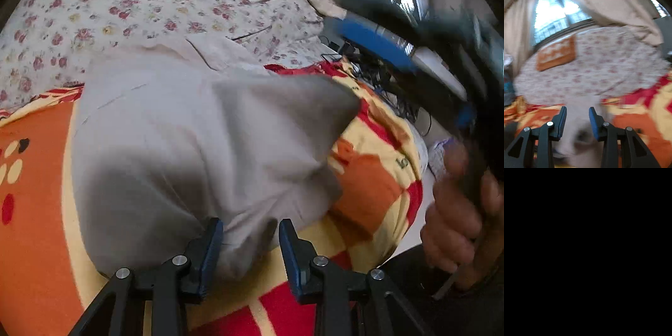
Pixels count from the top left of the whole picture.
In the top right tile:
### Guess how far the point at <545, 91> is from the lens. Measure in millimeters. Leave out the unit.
601

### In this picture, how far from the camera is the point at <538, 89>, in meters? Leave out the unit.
0.635

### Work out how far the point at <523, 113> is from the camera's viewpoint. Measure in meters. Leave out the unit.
0.472

